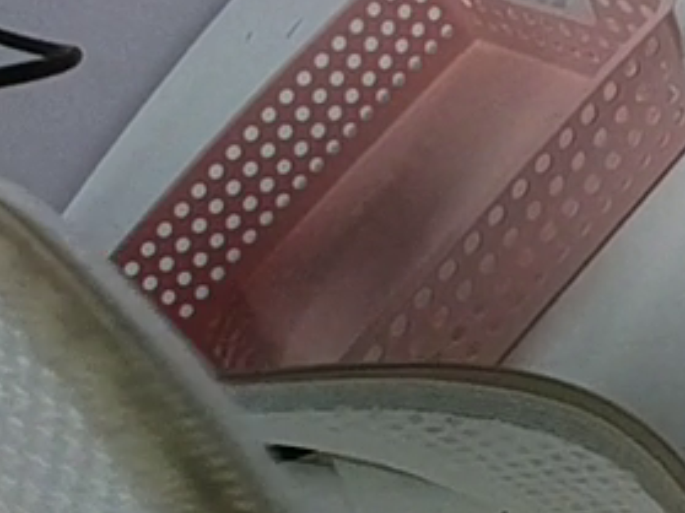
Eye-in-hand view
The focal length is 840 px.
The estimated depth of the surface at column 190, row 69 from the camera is 780 millimeters.
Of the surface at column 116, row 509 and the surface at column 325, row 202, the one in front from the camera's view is the surface at column 116, row 509.
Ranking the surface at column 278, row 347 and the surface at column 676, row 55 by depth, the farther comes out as the surface at column 278, row 347.
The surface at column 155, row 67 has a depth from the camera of 825 millimeters.
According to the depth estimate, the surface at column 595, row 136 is 349 millimeters from the camera.
